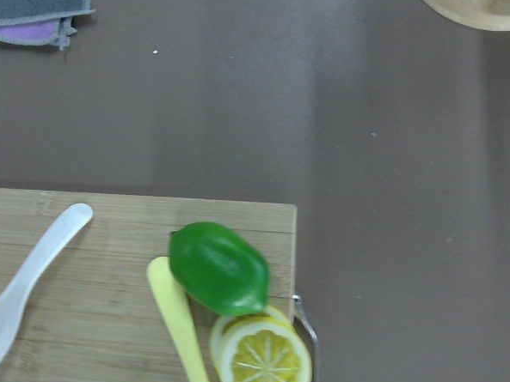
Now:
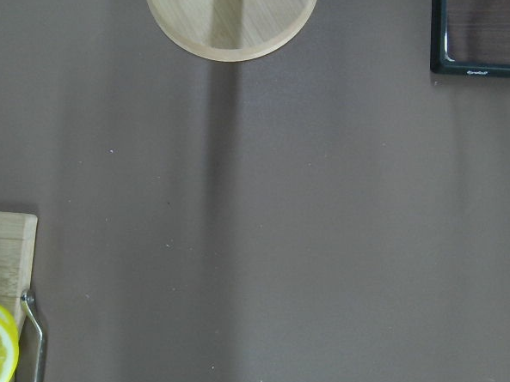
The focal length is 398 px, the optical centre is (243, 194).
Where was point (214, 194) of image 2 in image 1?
[500, 180]
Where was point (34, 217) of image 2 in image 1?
[297, 209]
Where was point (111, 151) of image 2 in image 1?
[374, 134]
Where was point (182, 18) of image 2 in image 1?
out of view
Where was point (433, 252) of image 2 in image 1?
out of view
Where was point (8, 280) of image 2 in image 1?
[279, 279]
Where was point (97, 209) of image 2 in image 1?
[363, 200]
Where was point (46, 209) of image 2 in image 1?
[305, 200]
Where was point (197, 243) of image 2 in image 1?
[484, 236]
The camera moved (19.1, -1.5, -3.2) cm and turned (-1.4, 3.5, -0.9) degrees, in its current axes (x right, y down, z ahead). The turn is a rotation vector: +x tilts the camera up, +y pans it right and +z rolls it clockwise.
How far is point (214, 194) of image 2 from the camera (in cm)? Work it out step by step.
Match in image 1: (500, 180)
Lens distortion: small
Without the rotation = (500, 180) rotated by (1.4, -3.5, 0.9) degrees = (467, 175)
Shift in x = 467 − 214 = 253 px
Pixels from centre = 467 − 243 = 224 px
Depth = (focal length × move right − pixels from centre × move ahead) / shift = (398 × 19.1 − 224 × (-3.2)) / 253 = (7601.8 − (-716.8)) / 253 = 8318.6 / 253 = 32.9 cm
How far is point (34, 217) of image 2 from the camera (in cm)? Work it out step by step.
Match in image 1: (297, 209)
Lens distortion: small
Without the rotation = (297, 209) rotated by (1.4, -3.5, 0.9) degrees = (272, 200)
Shift in x = 272 − 34 = 238 px
Pixels from centre = 272 − 243 = 29 px
Depth = (focal length × move right − pixels from centre × move ahead) / shift = (398 × 19.1 − 29 × (-3.2)) / 238 = (7601.8 − (-92.8)) / 238 = 7694.6 / 238 = 32.3 cm
